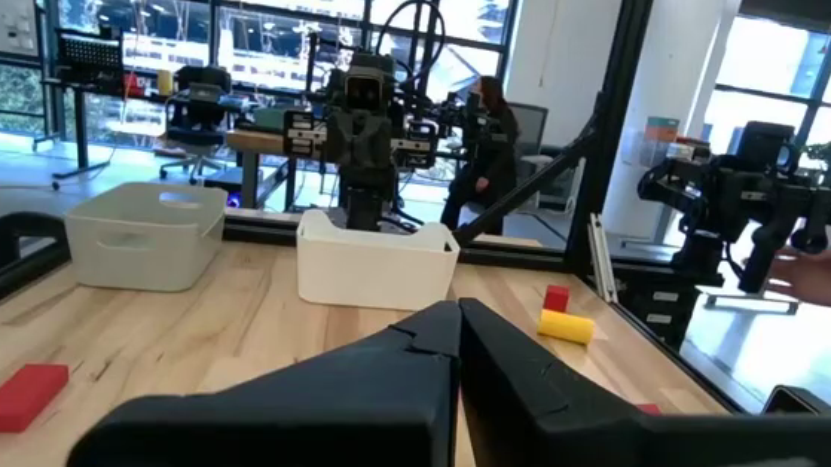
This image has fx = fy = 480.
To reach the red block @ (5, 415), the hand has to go left.
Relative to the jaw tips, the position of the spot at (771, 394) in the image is lower.
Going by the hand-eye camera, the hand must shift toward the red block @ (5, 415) down.
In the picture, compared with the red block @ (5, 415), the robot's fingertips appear higher.
